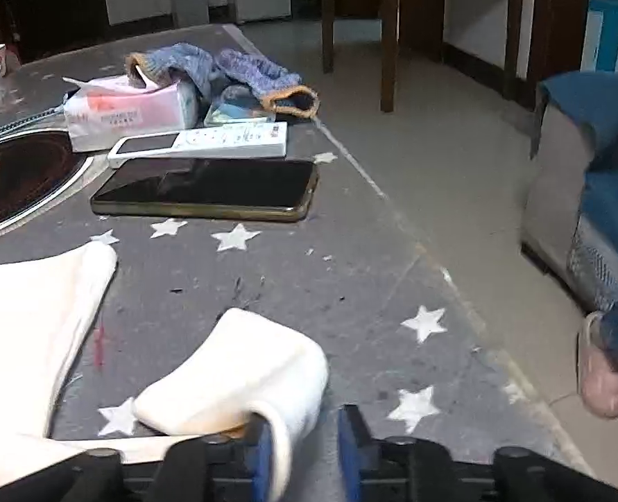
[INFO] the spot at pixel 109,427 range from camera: 8.3 inches
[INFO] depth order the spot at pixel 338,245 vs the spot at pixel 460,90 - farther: the spot at pixel 460,90
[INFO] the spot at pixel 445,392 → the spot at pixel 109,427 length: 6.0 inches
